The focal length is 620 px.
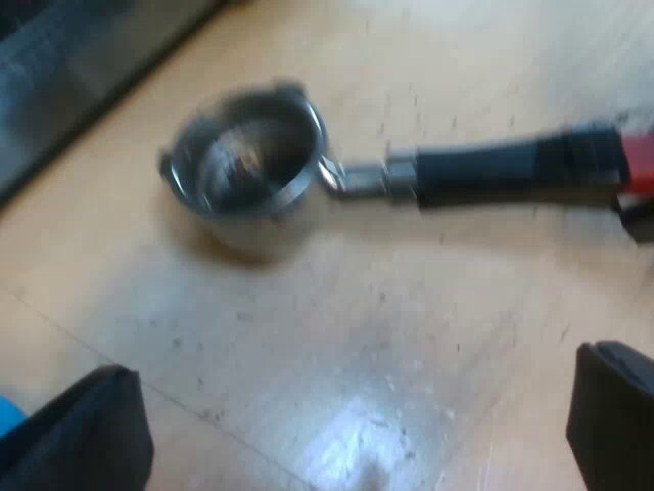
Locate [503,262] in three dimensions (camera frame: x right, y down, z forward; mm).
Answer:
(73, 1, 271)

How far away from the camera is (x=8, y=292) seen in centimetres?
24.0

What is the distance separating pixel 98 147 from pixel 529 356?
0.203 metres

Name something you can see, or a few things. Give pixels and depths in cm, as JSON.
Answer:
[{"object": "espresso machine", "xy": [61, 72], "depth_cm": 23.5}, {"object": "round steel holder", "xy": [245, 164], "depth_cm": 25.9}]

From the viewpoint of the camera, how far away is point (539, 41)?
0.328 metres

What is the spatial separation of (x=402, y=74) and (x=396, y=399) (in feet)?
0.531

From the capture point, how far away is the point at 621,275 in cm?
27.5

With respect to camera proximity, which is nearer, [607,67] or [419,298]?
[419,298]

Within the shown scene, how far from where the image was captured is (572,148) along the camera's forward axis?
0.727ft

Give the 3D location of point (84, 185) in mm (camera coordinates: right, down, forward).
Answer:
(-106, -32, 263)

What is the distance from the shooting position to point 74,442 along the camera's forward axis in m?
0.094

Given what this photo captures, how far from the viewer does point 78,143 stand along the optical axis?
27.1 cm

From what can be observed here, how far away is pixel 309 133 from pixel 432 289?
83mm

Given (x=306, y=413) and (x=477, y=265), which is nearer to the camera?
(x=306, y=413)

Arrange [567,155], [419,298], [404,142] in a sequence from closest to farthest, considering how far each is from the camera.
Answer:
1. [567,155]
2. [419,298]
3. [404,142]

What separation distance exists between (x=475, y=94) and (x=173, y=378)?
0.645 feet

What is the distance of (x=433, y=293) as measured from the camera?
10.31 inches

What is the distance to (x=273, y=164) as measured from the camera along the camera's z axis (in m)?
0.259
